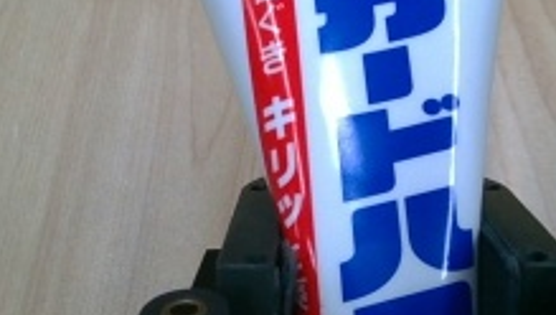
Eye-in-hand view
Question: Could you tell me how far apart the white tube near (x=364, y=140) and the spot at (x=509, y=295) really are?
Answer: 2.8 cm

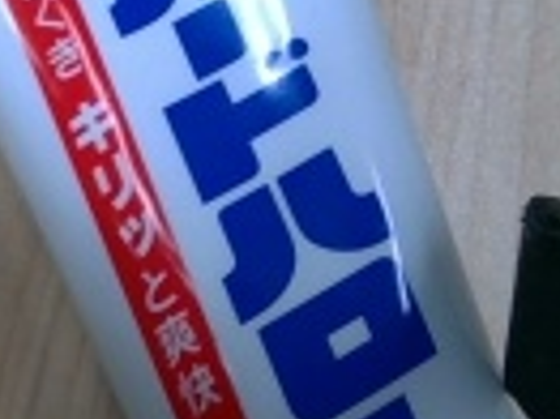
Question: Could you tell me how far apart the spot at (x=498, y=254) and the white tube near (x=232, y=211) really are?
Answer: 5.3 cm

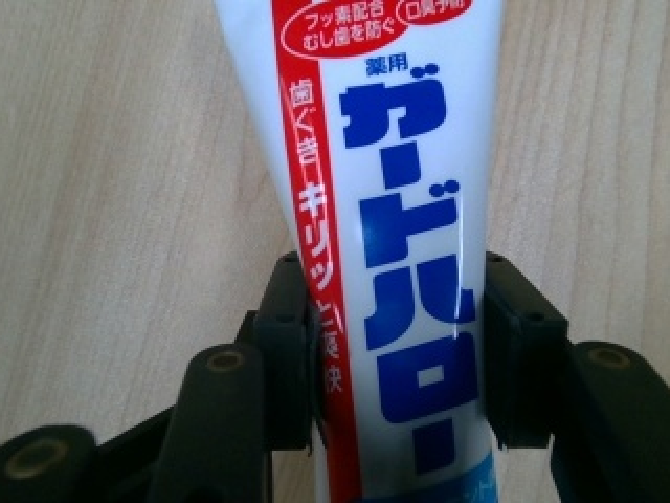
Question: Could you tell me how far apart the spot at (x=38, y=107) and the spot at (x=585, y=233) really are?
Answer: 13.7 cm

